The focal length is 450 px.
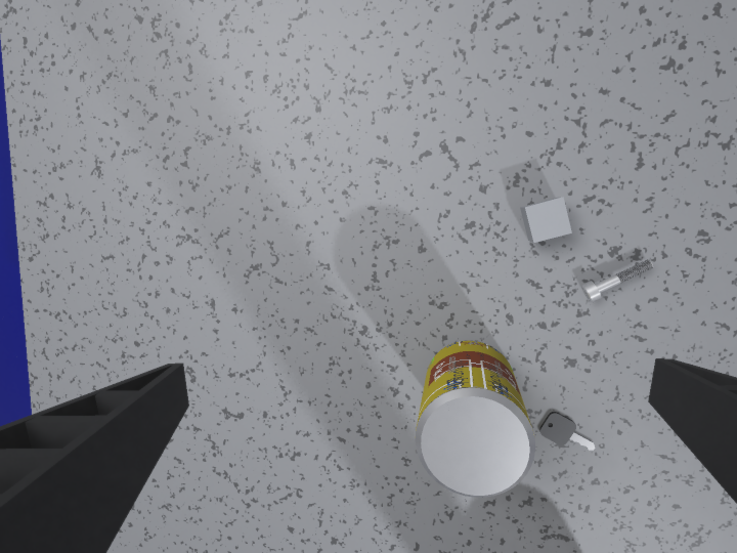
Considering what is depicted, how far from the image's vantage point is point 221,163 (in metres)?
0.400

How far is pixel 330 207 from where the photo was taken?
1.270ft

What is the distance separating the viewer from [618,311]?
355 mm

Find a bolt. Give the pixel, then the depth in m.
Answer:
(614,280), 0.341 m

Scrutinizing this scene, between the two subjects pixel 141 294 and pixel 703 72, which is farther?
pixel 141 294

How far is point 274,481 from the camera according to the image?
1.439ft

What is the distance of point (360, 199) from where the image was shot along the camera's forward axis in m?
0.381

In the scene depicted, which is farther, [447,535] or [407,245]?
[447,535]

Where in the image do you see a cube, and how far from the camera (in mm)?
(546, 219), 329 mm

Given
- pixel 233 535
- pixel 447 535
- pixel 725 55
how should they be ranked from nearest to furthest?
pixel 725 55 < pixel 447 535 < pixel 233 535

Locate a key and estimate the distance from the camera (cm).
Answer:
(562, 430), 37.4 cm

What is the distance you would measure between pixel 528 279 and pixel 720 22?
0.721 ft

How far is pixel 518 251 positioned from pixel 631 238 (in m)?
0.083

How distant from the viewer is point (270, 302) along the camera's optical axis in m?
0.411

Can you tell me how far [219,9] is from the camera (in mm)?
380

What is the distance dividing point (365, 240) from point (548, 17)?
0.217 metres

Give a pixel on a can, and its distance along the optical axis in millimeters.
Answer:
(473, 422), 277 millimeters

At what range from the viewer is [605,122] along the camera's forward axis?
337 millimetres

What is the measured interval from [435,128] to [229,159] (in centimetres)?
18.1

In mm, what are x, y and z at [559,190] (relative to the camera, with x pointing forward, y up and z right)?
(350, 67, 149)

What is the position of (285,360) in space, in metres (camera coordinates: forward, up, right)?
(0.417, -0.078, -0.078)
